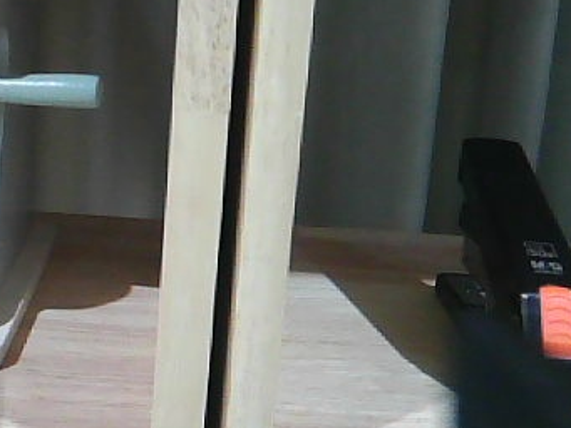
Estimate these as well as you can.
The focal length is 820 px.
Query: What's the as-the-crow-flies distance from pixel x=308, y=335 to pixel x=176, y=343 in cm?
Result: 15.2
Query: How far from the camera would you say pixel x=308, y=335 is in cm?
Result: 42.9
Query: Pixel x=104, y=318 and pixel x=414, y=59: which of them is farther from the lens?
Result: pixel x=414, y=59
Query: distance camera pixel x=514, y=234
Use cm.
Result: 42.4
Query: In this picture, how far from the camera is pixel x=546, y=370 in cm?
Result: 10.8
